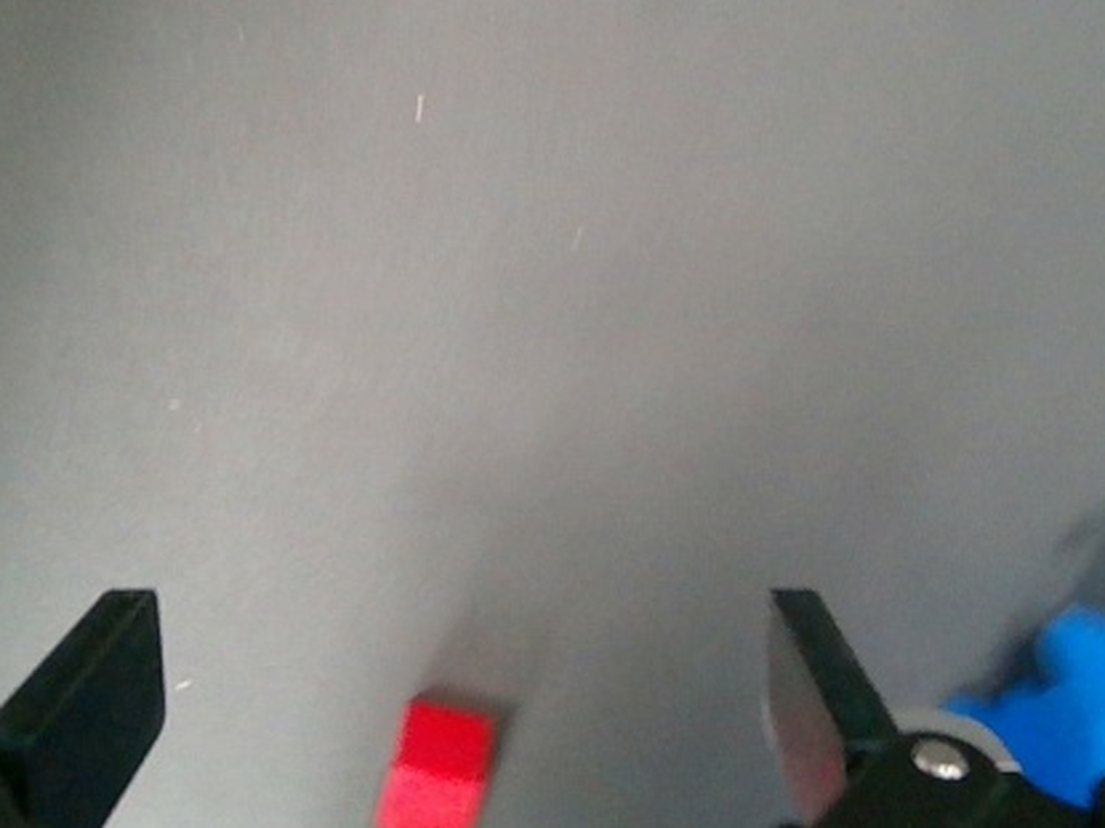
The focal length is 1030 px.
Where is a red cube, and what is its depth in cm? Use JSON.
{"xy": [445, 773], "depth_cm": 39.2}
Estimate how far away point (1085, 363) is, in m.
0.359
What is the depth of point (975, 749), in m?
0.104
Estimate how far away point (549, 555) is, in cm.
39.5
